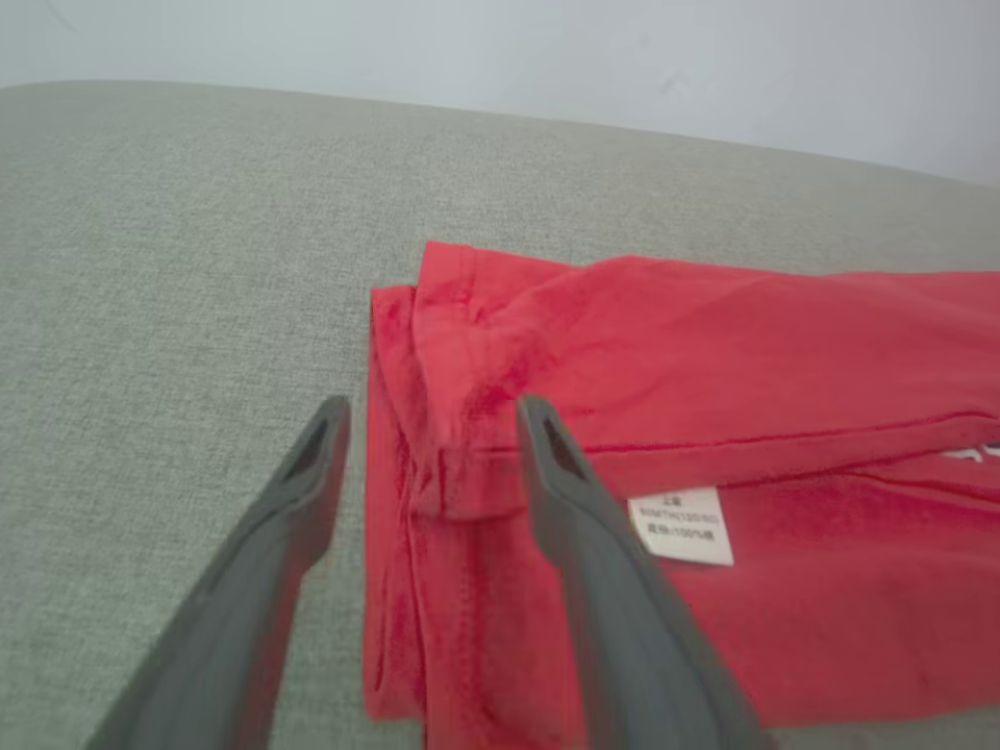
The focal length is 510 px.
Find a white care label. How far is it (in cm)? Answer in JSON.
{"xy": [674, 517], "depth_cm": 13.1}
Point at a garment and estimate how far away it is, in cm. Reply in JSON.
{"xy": [785, 389], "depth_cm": 15.6}
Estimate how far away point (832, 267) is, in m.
0.225
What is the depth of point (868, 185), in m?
0.299
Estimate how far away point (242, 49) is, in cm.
45.7
